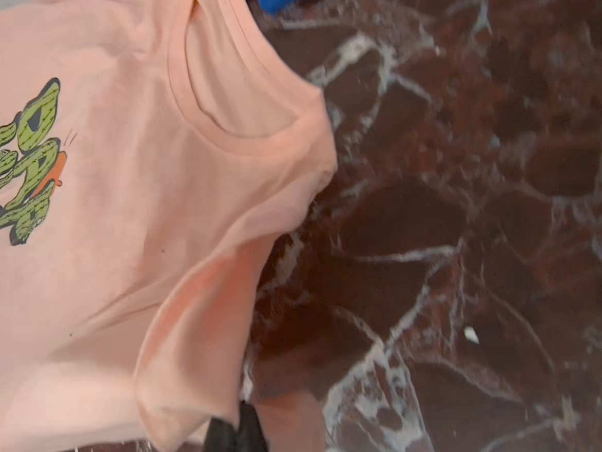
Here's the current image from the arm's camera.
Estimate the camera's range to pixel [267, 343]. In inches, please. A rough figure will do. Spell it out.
Ten inches

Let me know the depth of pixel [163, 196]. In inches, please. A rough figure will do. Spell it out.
Nine inches

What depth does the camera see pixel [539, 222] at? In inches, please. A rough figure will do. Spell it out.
Nine inches

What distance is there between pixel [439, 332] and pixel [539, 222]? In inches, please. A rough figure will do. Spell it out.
Three inches

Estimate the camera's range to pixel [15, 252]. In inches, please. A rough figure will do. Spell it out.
Ten inches

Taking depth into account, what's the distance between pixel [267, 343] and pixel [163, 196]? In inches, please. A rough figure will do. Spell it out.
Five inches

